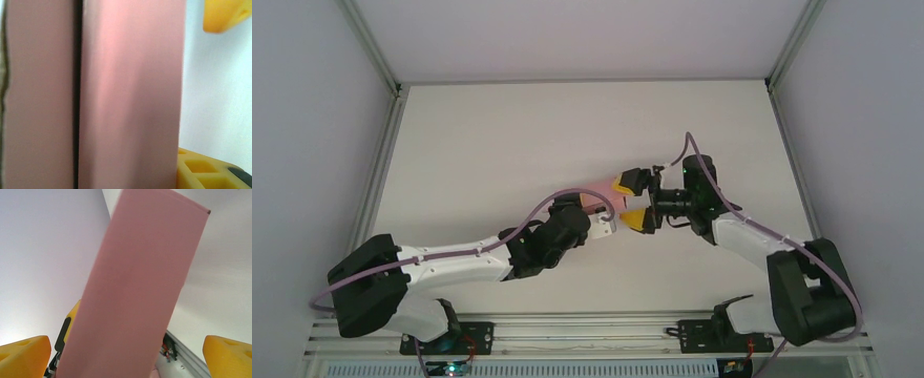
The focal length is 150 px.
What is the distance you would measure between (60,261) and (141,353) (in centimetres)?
70.8

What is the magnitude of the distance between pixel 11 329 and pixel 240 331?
82.7 cm

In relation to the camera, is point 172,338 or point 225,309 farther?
point 172,338

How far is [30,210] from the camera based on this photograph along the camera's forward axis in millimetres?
640

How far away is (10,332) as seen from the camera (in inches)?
26.56

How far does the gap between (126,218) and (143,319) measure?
2.00 inches

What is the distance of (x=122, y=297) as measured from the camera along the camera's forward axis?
75mm

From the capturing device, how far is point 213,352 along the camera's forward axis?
0.278 ft

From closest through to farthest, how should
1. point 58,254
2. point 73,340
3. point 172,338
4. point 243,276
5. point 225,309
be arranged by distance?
point 73,340 < point 243,276 < point 225,309 < point 172,338 < point 58,254

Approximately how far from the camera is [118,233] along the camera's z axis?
74 mm

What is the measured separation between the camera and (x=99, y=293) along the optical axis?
0.073m

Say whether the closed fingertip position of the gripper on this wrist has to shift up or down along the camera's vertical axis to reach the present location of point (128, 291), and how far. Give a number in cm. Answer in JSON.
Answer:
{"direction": "up", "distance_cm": 3.2}

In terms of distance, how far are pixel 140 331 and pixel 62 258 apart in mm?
705

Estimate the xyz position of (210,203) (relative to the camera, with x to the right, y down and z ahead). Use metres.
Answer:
(0.093, -0.088, 0.169)

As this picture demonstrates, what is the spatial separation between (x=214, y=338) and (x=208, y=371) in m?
0.287

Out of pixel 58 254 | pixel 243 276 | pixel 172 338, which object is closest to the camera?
pixel 243 276

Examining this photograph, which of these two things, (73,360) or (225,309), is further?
(225,309)

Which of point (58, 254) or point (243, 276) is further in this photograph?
point (58, 254)

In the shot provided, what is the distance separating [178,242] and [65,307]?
744mm

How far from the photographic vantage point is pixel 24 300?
681 millimetres

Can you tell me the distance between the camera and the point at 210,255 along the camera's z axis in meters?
0.194

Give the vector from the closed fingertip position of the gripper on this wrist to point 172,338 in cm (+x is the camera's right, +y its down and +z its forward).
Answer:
(13.1, 12.1, 34.6)

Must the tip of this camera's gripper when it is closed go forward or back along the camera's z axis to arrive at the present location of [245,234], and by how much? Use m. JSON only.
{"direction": "forward", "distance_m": 0.051}

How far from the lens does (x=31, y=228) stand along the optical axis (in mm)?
653

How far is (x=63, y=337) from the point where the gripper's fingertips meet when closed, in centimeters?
9.9

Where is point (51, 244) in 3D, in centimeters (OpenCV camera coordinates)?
(-33.4, -17.4, 68.2)

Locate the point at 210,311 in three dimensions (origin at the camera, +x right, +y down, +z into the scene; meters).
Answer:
(0.127, 0.043, 0.233)
